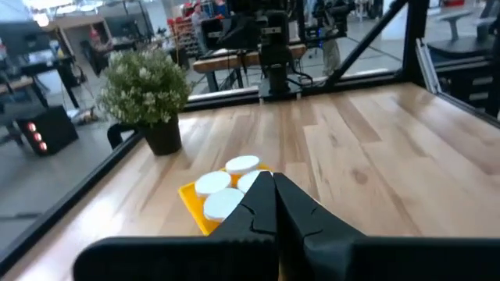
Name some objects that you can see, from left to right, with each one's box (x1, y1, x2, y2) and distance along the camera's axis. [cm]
1. wooden workbench: [0, 77, 34, 94]; 300.8 cm
2. black monitor: [0, 21, 50, 58]; 310.1 cm
3. wooden workbench: [4, 84, 500, 281]; 39.8 cm
4. black speaker box: [16, 105, 78, 156]; 286.7 cm
5. potted plant: [98, 49, 191, 155]; 46.0 cm
6. black monitor: [105, 16, 140, 37]; 419.7 cm
7. black office chair: [107, 123, 138, 150]; 66.6 cm
8. yellow tray: [178, 164, 271, 236]; 29.2 cm
9. white round lid: [195, 171, 231, 197]; 30.6 cm
10. white round lid: [204, 188, 244, 222]; 26.5 cm
11. white round lid: [225, 155, 260, 174]; 32.9 cm

